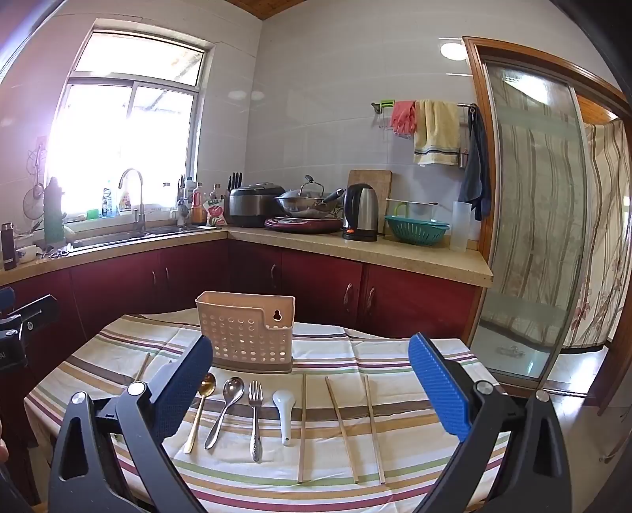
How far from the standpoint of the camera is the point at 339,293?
0.851m

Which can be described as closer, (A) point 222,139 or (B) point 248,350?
(B) point 248,350

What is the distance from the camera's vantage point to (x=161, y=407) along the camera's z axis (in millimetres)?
63

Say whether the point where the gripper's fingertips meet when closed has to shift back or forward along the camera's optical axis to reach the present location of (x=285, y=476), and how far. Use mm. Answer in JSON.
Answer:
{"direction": "forward", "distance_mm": 105}

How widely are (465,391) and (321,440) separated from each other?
320 mm

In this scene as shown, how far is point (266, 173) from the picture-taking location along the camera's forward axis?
172.4cm

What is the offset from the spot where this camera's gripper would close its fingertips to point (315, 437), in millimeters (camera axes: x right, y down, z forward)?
(9, 219, 178)

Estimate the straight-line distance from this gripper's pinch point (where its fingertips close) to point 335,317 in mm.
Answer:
771

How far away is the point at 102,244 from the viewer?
72.7 centimetres

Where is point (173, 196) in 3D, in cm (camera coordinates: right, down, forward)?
(-95.0, -52.3, 146.3)

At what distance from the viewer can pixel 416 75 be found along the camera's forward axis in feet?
3.093

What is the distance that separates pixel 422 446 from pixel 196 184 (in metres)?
1.691

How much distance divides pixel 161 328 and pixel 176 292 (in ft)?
1.500

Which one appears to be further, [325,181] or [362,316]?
[325,181]

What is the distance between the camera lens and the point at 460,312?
0.637m

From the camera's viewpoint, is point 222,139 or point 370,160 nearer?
point 370,160

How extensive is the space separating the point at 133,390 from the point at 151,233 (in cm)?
132.4

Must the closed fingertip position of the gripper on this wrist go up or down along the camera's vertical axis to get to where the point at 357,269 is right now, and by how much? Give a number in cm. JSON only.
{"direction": "up", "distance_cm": 4.0}

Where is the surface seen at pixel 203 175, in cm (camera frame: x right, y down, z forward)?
(-77.3, -70.0, 156.6)

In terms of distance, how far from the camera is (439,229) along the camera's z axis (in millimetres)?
892

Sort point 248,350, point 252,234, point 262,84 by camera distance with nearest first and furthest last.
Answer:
point 248,350, point 252,234, point 262,84

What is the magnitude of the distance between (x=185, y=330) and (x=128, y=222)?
1086mm

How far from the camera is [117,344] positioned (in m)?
0.453

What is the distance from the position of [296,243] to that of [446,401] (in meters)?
0.868

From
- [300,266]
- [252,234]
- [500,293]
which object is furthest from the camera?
[500,293]

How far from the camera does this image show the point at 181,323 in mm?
625

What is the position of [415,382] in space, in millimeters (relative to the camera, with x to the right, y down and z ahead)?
(221, 232, 428)
